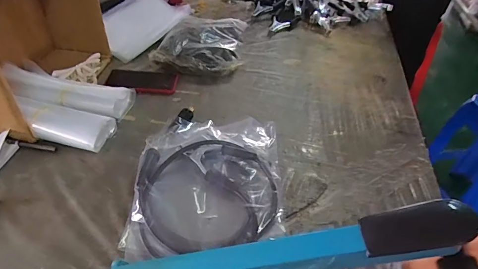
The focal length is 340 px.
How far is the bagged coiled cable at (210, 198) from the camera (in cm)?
61.2
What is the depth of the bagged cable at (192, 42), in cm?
94.8
